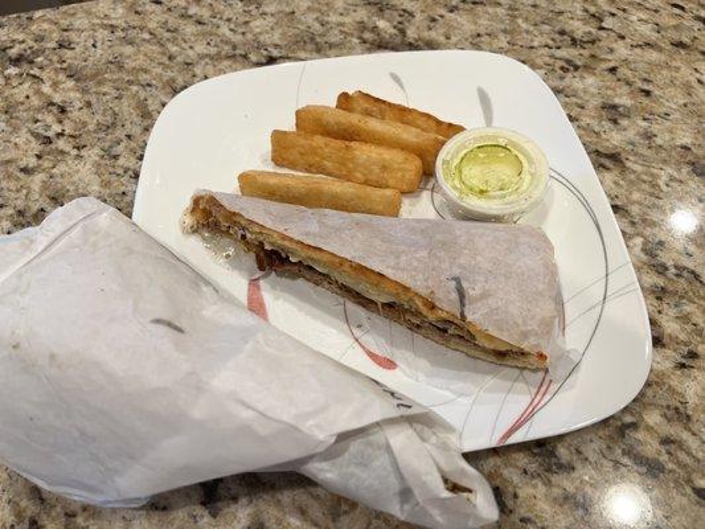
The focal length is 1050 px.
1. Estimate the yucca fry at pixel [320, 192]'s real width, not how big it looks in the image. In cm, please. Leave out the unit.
1.7
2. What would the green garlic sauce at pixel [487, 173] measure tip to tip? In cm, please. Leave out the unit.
4.7
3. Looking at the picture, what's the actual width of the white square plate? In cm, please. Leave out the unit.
20.8
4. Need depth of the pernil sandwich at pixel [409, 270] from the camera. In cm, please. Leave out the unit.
53.4
